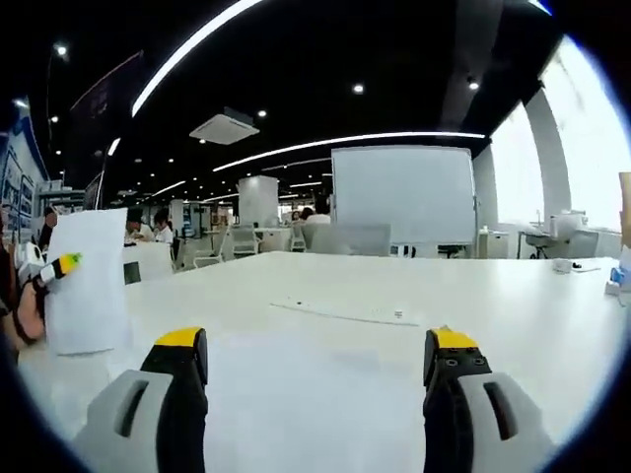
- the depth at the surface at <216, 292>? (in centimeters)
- 46 cm
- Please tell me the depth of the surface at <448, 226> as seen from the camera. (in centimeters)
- 105 cm
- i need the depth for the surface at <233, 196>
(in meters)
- 4.74 m
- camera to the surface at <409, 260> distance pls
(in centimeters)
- 80 cm
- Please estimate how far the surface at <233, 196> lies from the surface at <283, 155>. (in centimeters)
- 158 cm
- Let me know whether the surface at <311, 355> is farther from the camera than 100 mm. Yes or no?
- yes
